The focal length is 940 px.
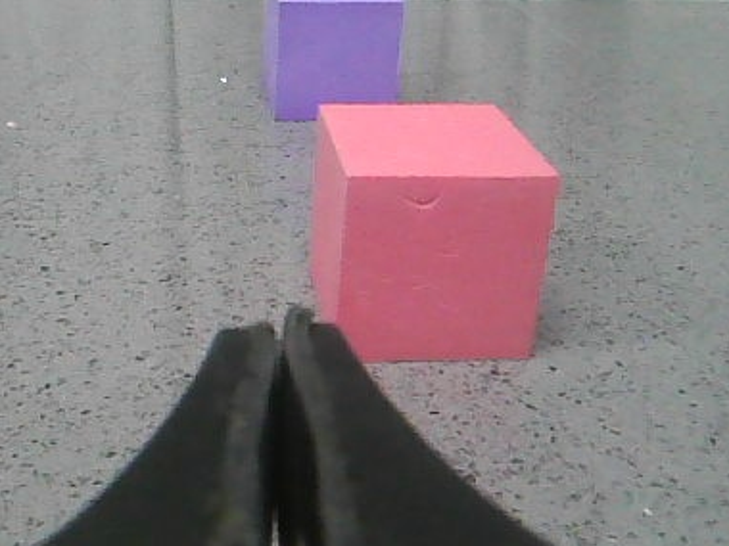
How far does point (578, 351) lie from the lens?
11.63 inches

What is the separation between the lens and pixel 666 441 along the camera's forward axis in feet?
0.862

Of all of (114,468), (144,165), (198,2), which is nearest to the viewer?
(114,468)

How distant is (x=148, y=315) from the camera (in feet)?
0.966

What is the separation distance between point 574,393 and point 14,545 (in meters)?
0.153

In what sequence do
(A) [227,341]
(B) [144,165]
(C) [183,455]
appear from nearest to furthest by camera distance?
(C) [183,455] → (A) [227,341] → (B) [144,165]

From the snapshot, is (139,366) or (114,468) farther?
(139,366)

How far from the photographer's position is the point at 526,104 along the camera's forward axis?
0.505 metres

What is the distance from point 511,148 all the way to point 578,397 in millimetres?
72

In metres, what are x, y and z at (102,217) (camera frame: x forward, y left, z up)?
(0.352, 0.100, 0.021)

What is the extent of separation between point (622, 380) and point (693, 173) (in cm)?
18.0

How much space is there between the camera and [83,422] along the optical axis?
0.247m

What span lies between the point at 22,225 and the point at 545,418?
7.83 inches

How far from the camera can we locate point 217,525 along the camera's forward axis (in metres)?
0.075

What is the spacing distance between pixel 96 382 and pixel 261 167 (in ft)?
0.538

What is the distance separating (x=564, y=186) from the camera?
0.409m

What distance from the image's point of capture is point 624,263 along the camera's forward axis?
1.149ft

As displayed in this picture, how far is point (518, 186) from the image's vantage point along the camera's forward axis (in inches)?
10.18

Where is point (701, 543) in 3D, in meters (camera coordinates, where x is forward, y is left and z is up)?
(0.231, -0.075, -0.060)

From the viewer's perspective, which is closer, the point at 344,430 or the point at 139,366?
the point at 344,430

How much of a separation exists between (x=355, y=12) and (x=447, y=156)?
192 millimetres

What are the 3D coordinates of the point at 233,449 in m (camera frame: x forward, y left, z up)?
(0.088, 0.012, -0.016)
